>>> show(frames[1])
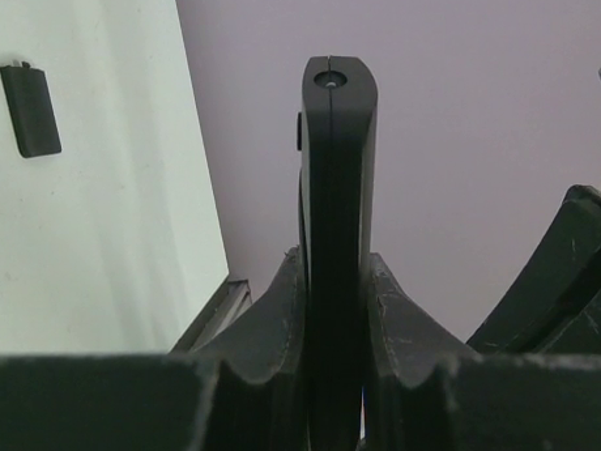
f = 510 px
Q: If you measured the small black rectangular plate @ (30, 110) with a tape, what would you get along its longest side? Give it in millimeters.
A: 64 mm.
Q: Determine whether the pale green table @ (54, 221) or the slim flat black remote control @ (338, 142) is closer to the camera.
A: The slim flat black remote control.
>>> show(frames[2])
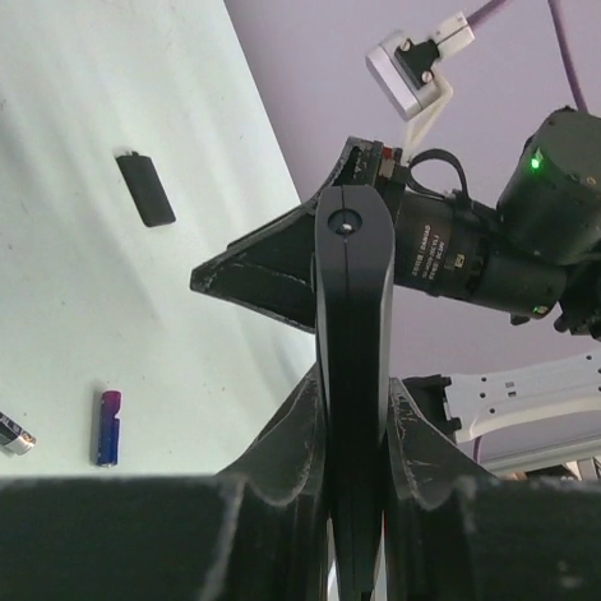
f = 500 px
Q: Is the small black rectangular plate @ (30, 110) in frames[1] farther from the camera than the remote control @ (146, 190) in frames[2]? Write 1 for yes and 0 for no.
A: 0
